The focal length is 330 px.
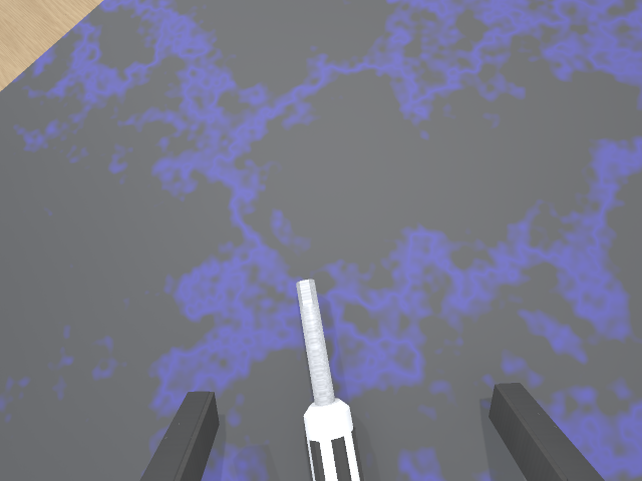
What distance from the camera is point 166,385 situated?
0.138m

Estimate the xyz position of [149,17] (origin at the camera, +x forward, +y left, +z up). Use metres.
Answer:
(0.186, 0.098, 0.127)

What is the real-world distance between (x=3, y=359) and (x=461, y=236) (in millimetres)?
212

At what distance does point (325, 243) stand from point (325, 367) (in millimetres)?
52

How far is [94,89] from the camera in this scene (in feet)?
0.583

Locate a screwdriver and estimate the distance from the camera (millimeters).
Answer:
[327,411], 115 millimeters

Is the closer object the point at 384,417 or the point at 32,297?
the point at 384,417

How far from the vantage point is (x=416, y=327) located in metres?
0.134

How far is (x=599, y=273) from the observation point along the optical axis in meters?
0.132

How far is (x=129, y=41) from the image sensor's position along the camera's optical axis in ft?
0.601

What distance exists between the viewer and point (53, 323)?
0.489ft

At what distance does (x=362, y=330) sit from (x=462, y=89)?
123mm

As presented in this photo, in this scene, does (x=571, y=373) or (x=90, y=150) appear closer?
(x=571, y=373)

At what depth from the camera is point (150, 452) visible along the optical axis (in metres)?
0.132

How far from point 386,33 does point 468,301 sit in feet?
0.455

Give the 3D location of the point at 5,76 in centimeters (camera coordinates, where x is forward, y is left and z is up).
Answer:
(129.9, 125.8, 65.4)

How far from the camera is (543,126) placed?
14.8 centimetres
